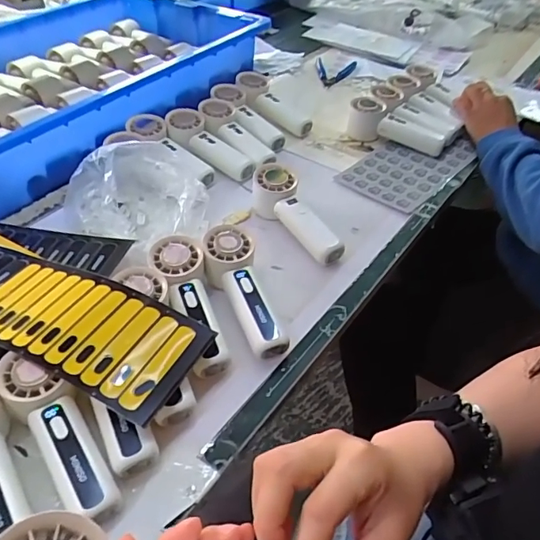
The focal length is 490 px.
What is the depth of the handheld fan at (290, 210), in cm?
60.7
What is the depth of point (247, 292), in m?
0.491
